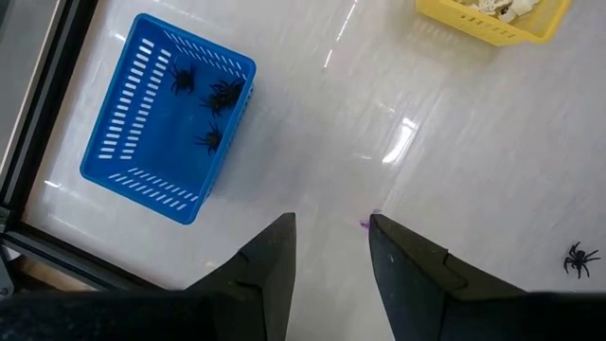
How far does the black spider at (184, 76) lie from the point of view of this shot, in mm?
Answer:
307
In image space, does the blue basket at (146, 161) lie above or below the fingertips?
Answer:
above
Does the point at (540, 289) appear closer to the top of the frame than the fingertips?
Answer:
no
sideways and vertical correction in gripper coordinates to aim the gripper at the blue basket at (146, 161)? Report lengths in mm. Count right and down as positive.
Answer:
-176, 41
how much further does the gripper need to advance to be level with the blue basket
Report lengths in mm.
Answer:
204
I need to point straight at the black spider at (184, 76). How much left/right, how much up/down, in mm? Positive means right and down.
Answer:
-134, -43
